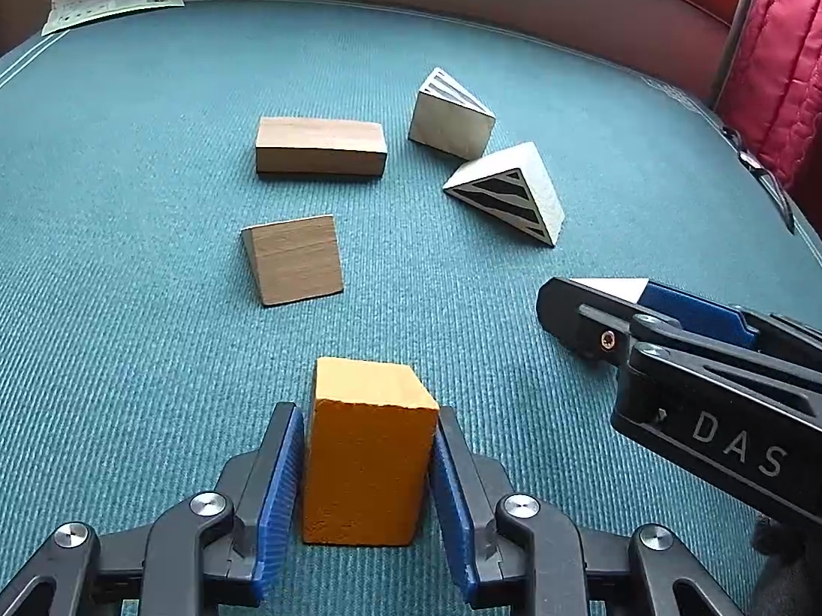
Input: If an object sitting exactly at the photo's centre swapped places with the teal table cover at pixel (60, 314), which way would that object move, left or right? Return JSON.
Output: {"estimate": "left"}
Input: Of the left or right border of the picture, which does the teal table cover at pixel (60, 314) sit away from? Return JSON.
Output: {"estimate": "right"}
Input: A gripper starting at the camera moves straight at a fixed speed. Which of the brown rectangular block at pixel (320, 147) or the orange block at pixel (369, 449) takes less time to reach? Return JSON.
Output: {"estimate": "the orange block"}
Input: Taking image rows numbered from the top, is the row of the brown wedge minus the row of the orange block at pixel (369, 449) negative or positive? Return JSON.
Output: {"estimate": "negative"}
